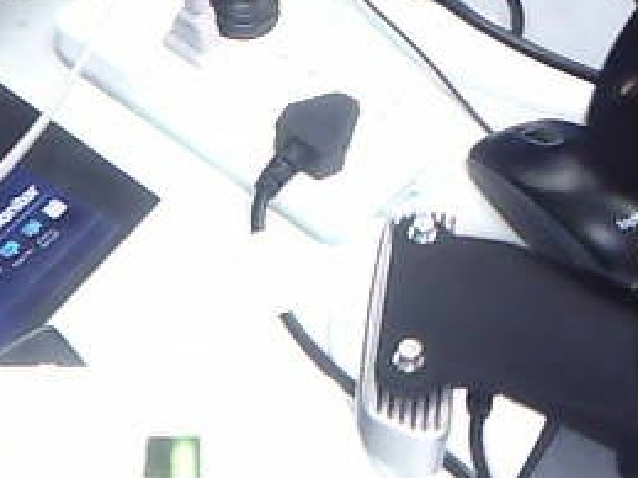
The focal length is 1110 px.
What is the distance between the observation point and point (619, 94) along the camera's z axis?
25.2cm

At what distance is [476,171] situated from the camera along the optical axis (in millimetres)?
521

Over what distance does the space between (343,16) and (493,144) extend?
122mm

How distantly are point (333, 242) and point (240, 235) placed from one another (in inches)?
1.62

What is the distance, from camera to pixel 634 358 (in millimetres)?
285

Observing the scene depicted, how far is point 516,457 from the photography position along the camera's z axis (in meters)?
0.45

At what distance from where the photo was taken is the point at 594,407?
28.0cm

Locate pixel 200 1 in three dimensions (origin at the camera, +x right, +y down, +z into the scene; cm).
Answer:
(-5.3, -10.7, 49.7)

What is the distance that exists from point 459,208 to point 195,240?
0.12m

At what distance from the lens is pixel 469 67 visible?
0.58m

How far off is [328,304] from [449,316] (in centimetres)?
19.5

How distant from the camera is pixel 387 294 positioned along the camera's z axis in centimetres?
28.6

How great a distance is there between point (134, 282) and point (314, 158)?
0.09 metres

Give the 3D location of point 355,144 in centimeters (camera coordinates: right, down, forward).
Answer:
(1.6, -4.2, 49.4)

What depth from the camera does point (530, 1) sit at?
2.310 ft

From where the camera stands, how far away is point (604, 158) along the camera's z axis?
0.25 m

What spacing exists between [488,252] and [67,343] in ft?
0.61

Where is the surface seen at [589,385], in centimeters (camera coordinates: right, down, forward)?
(6.5, 3.5, 28.0)
